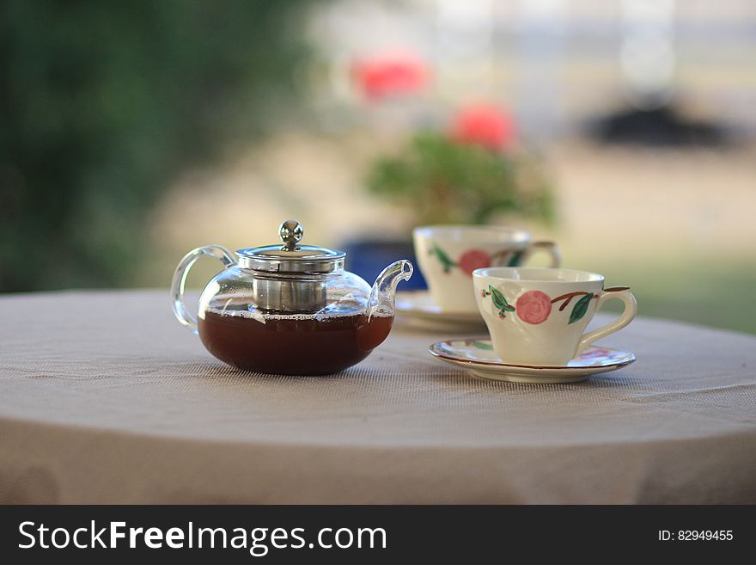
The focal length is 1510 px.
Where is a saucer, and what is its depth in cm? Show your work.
Pixel: (526, 372)
Opposite edges: (428, 350), (634, 360)
Size in the image = sqrt((634 - 428)^2 + (360 - 350)^2) = 206 px
True size ≈ 14.7 cm
Distance from the camera = focal length * true size / size in the image = 1510 * 14.7 / 206 = 107.8 cm
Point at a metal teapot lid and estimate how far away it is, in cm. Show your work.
Pixel: (291, 254)
Opposite edges: (236, 253), (345, 255)
Size in the image = sqrt((345 - 236)^2 + (255 - 253)^2) = 109 px
True size ≈ 7.6 cm
Distance from the camera = focal length * true size / size in the image = 1510 * 7.6 / 109 = 105.3 cm
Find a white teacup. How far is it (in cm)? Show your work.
Pixel: (545, 311)
Opposite edges: (481, 311), (634, 313)
Size in the image = sqrt((634 - 481)^2 + (313 - 311)^2) = 153 px
True size ≈ 10.7 cm
Distance from the camera = focal length * true size / size in the image = 1510 * 10.7 / 153 = 105.6 cm
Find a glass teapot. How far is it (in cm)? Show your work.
Pixel: (289, 306)
Opposite edges: (173, 301), (393, 311)
Size in the image = sqrt((393 - 173)^2 + (311 - 301)^2) = 220 px
True size ≈ 15.3 cm
Distance from the camera = focal length * true size / size in the image = 1510 * 15.3 / 220 = 105.0 cm
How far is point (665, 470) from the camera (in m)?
0.916
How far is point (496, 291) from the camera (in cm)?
106.1
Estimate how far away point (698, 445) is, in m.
0.925
